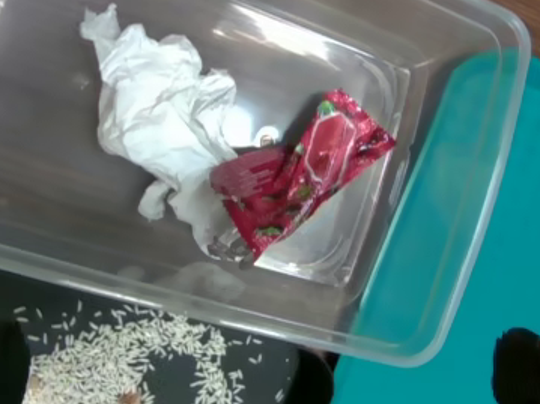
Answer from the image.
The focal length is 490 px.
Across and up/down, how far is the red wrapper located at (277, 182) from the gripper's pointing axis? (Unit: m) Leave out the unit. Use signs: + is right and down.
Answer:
(0.008, 0.059)
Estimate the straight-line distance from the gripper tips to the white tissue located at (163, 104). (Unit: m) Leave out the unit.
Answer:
0.188
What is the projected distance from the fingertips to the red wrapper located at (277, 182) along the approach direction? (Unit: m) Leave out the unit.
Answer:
0.186
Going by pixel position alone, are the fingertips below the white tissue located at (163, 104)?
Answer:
Yes
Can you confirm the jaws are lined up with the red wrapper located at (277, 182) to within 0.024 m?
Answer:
No
